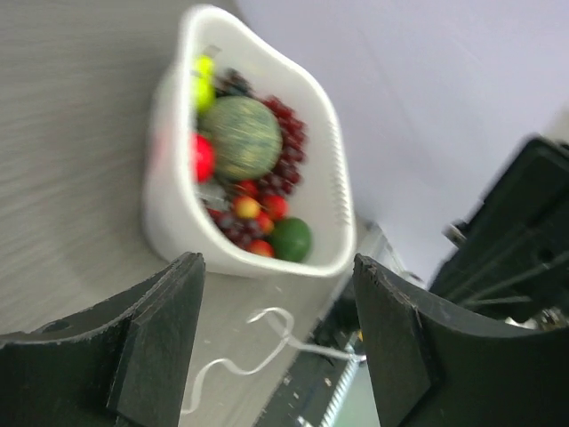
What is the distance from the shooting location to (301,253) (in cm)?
49.4

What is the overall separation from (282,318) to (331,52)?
0.569m

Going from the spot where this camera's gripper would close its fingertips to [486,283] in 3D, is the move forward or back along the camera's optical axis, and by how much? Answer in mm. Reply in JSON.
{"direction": "forward", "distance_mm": 38}

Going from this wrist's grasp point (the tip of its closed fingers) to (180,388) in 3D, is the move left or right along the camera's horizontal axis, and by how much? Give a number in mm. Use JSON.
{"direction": "left", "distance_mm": 31}

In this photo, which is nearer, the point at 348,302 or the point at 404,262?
the point at 348,302

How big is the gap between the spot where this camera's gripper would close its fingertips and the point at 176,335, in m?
0.055

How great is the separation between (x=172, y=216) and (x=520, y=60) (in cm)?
63.9

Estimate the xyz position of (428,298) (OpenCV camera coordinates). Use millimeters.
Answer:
(38, 22, 92)

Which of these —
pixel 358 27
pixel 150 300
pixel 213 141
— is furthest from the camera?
pixel 358 27

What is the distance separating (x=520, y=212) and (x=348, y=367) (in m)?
0.532

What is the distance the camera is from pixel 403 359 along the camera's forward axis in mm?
86

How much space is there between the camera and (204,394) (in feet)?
1.397

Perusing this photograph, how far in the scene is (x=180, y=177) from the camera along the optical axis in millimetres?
323

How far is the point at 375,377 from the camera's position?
112mm

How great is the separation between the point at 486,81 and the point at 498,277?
0.596 m

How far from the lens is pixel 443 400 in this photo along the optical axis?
0.069 meters

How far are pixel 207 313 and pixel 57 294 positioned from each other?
0.589ft

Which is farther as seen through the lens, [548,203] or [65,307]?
[65,307]

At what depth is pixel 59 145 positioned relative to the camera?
0.395 meters

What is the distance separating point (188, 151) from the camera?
0.337 metres

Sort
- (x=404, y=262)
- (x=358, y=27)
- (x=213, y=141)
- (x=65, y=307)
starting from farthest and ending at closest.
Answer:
1. (x=404, y=262)
2. (x=358, y=27)
3. (x=213, y=141)
4. (x=65, y=307)

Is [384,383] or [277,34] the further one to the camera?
[277,34]

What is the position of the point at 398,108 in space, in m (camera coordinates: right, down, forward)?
(0.242, -0.229, 0.743)

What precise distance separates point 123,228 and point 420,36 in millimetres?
632

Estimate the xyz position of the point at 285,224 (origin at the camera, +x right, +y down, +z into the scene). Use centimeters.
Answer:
(0.1, 1.3, 50.8)

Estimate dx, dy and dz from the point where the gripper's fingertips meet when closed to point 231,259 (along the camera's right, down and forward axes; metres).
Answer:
(-0.052, 0.027, 0.208)

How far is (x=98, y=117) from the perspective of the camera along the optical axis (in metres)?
0.441
